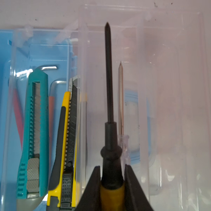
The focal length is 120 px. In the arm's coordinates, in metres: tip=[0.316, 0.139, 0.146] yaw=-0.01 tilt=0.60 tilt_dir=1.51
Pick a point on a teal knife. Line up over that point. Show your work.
Teal knife: at (35, 117)
Spot straight below the gripper: (110, 172)
Gap right in the image: about -0.091 m
Gap up in the image: about 0.043 m
Image right, in the arm's axes = (cos(yaw), sin(yaw)) = (cos(-0.01), sin(-0.01)) = (1.000, -0.010)
Image up, in the arm's axes = (-sin(yaw), cos(yaw)) = (0.010, 1.000)
Move = gap right * image right + gap up * image up = -0.091 * (1.000, -0.010) + 0.043 * (0.010, 1.000) = (-0.091, 0.044) m
Target = tip + move = (0.316, 0.139) + (-0.091, 0.044) = (0.225, 0.183) m
Distance to move = sqrt((-0.091)^2 + 0.044^2) = 0.101 m
Already lined up (within 0.02 m)? 0.101 >= 0.02, so no
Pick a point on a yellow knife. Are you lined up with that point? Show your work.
Yellow knife: at (66, 128)
Spot straight below the gripper: (110, 172)
Gap right in the image: about -0.051 m
Gap up in the image: about 0.031 m
Image right, in the arm's axes = (cos(yaw), sin(yaw)) = (cos(-0.01), sin(-0.01)) = (1.000, -0.010)
Image up, in the arm's axes = (-sin(yaw), cos(yaw)) = (0.010, 1.000)
Move = gap right * image right + gap up * image up = -0.051 * (1.000, -0.010) + 0.031 * (0.010, 1.000) = (-0.051, 0.032) m
Target = tip + move = (0.316, 0.139) + (-0.051, 0.032) = (0.265, 0.171) m
Distance to move = sqrt((-0.051)^2 + 0.032^2) = 0.060 m
Lined up (within 0.02 m)? 0.060 >= 0.02, so no
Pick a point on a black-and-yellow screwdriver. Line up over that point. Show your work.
Black-and-yellow screwdriver: at (108, 76)
Spot straight below the gripper: (110, 172)
Gap right in the image: about -0.002 m
Gap up in the image: about 0.069 m
Image right, in the arm's axes = (cos(yaw), sin(yaw)) = (cos(-0.01), sin(-0.01)) = (1.000, -0.010)
Image up, in the arm's axes = (-sin(yaw), cos(yaw)) = (0.010, 1.000)
Move = gap right * image right + gap up * image up = -0.002 * (1.000, -0.010) + 0.069 * (0.010, 1.000) = (-0.001, 0.069) m
Target = tip + move = (0.316, 0.139) + (-0.001, 0.069) = (0.315, 0.208) m
Distance to move = sqrt((-0.001)^2 + 0.069^2) = 0.069 m
Already lined up (within 0.02 m)? 0.069 >= 0.02, so no
